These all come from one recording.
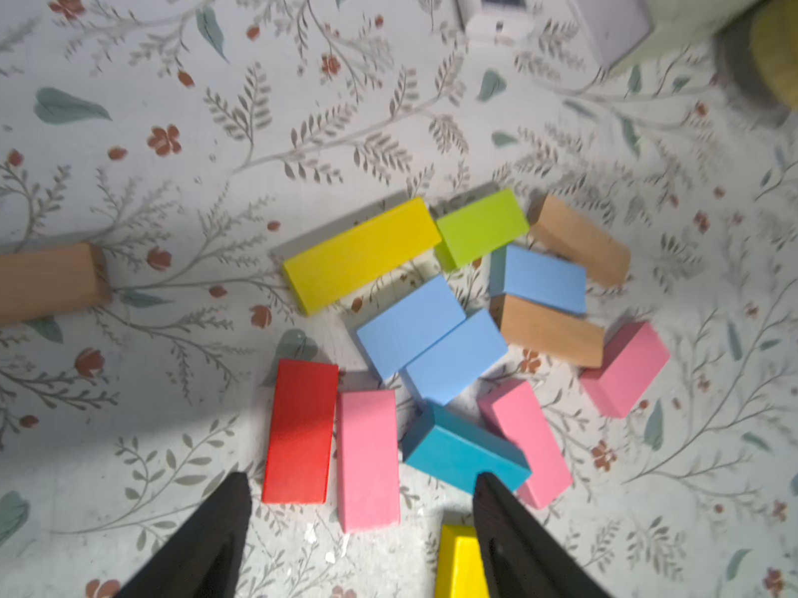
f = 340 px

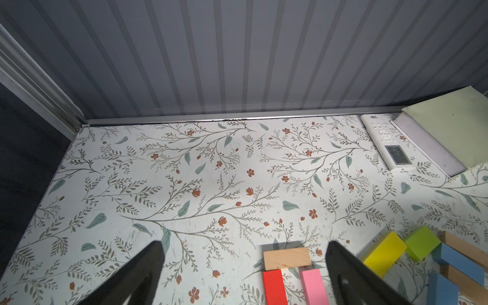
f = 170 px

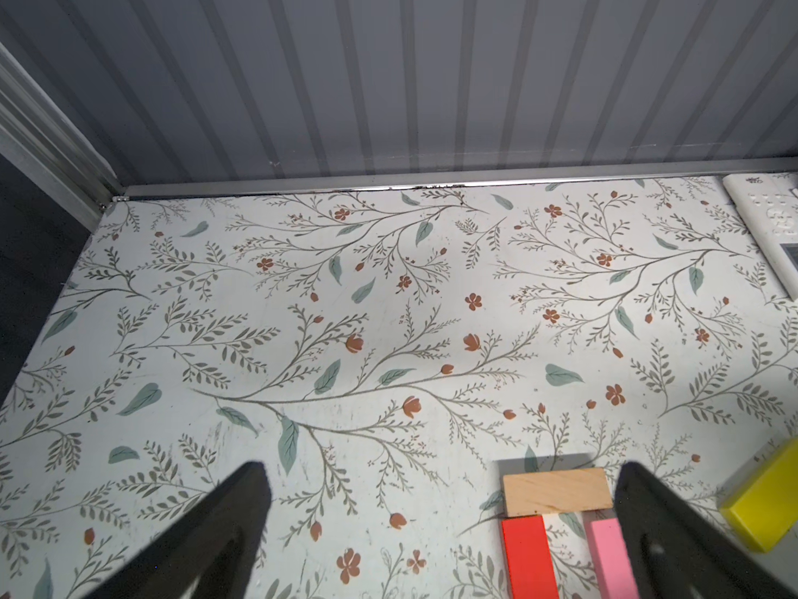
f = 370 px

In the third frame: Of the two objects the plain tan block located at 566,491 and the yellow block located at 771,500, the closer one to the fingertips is the plain tan block.
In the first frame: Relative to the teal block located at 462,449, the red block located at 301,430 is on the left in the image.
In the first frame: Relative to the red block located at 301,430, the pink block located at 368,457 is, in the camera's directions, 0.032 meters right, 0.015 meters down and 0.008 meters forward.
